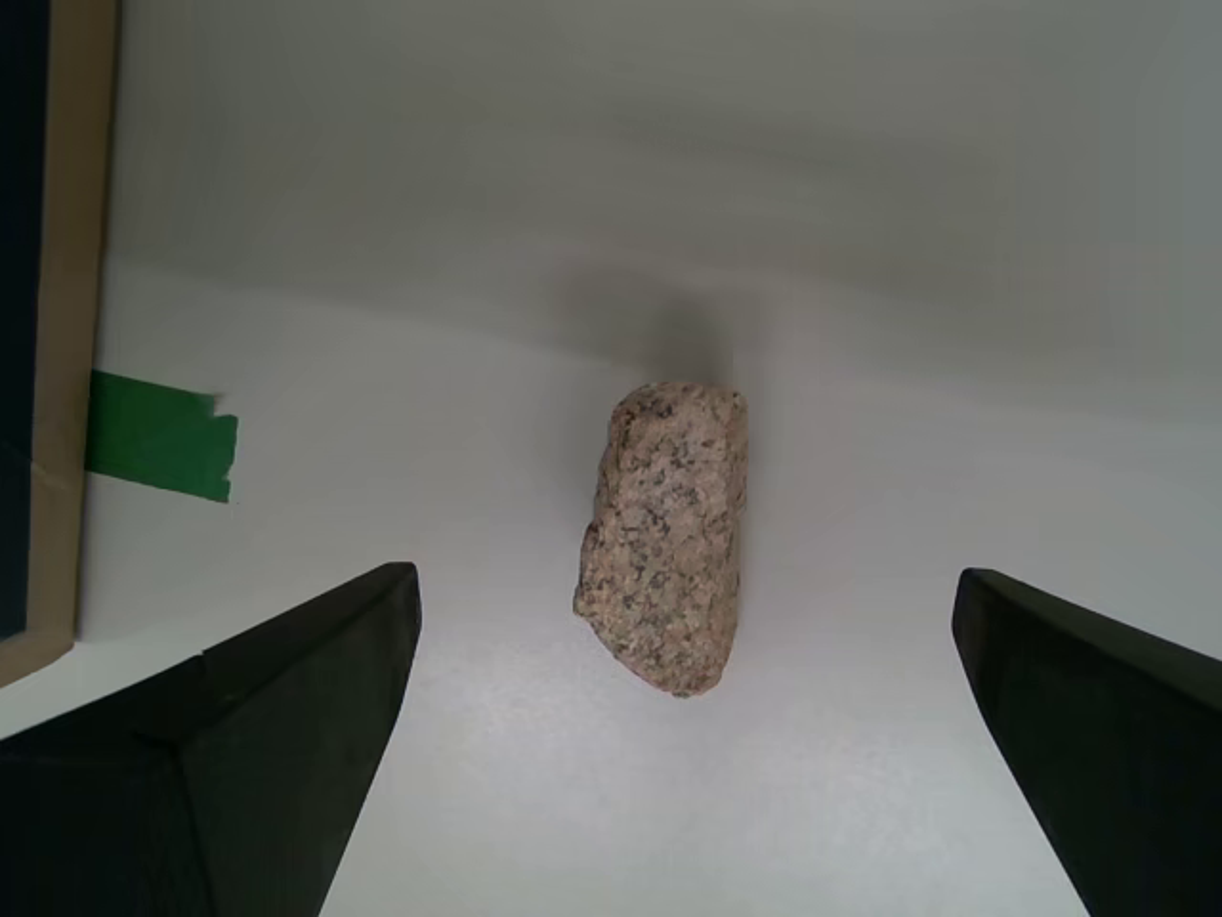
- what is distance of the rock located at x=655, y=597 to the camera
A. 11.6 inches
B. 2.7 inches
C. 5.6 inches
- C
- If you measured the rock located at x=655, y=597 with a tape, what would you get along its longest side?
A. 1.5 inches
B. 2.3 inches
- B
